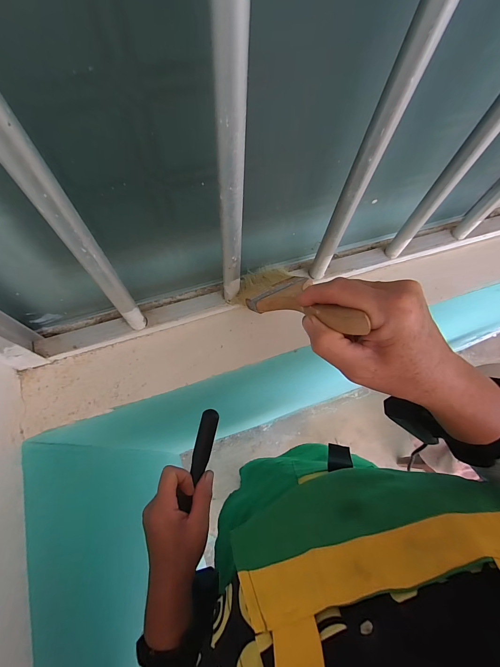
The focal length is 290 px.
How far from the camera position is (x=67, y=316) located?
0.33 metres

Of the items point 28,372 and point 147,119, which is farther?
point 28,372

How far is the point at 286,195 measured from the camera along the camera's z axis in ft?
0.93

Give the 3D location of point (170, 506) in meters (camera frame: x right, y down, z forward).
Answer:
(-0.086, 0.187, 0.313)

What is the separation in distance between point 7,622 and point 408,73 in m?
0.48

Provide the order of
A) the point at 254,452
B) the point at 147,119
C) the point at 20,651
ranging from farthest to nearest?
the point at 254,452 → the point at 20,651 → the point at 147,119

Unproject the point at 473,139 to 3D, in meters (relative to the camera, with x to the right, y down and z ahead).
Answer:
(0.199, -0.173, 0.259)

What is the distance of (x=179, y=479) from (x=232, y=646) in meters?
0.16

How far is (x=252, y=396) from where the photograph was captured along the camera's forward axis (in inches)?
52.34

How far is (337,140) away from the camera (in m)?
0.25

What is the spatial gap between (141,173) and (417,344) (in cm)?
22.5

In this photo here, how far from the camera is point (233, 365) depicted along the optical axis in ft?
1.12

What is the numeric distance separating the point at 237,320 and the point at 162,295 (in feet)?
0.33

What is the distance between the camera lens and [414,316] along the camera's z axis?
0.592ft

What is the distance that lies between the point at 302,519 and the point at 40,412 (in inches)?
11.34

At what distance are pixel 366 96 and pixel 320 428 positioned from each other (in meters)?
1.34

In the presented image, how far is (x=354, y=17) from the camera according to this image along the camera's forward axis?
193 millimetres

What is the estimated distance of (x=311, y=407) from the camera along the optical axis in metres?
1.39

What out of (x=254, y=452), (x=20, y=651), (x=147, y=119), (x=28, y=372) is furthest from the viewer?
(x=254, y=452)

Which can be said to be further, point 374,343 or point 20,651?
point 20,651

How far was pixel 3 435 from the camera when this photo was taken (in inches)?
11.48

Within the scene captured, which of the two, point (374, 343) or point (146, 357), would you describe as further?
point (146, 357)

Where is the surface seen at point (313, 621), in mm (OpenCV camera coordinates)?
(41, 187, 188)
